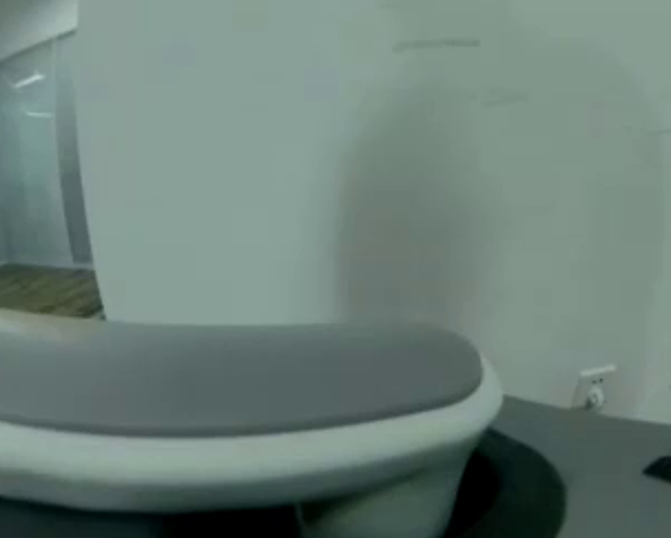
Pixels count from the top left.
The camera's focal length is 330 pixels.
(1) Work out how far the surface at (x=173, y=264) is from the surface at (x=105, y=60). Answer in millimetres.
Solution: ~420 mm
(2) Work out how far the surface at (x=253, y=151) is from the surface at (x=550, y=326). Answer in millimetres.
Solution: ~615 mm
(3) Work out how far the surface at (x=36, y=233) is from the surface at (x=233, y=184). Answer in millimetres.
Solution: ~3911 mm
(4) Camera-to-surface at (x=173, y=264) range in millimetres?
Solution: ~599 mm
(5) is the surface at (x=36, y=233) behind the surface at (x=399, y=275) depth-wise
Solution: yes
(6) What is the distance between the camera and the surface at (x=105, y=60) in millimetres?
Solution: ~485 mm
